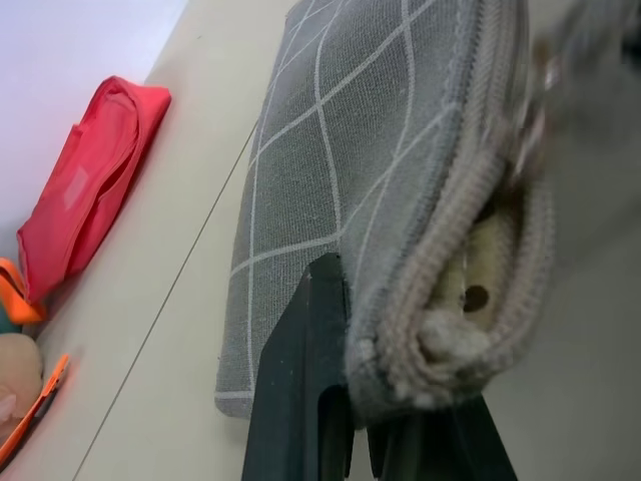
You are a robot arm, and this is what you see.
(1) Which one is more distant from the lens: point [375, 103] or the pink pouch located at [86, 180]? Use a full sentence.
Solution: Between point [375, 103] and the pink pouch located at [86, 180], the one lying at greater depth is the pink pouch located at [86, 180].
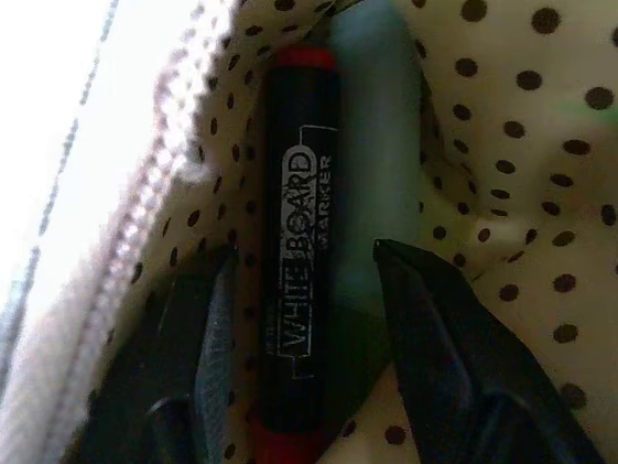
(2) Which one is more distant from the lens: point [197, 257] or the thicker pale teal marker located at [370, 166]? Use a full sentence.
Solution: Between point [197, 257] and the thicker pale teal marker located at [370, 166], the one lying at greater depth is the thicker pale teal marker located at [370, 166].
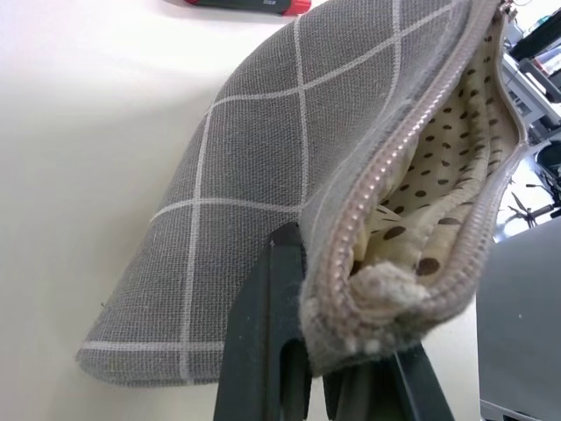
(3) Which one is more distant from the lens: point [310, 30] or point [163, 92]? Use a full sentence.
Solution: Between point [310, 30] and point [163, 92], the one lying at greater depth is point [163, 92].
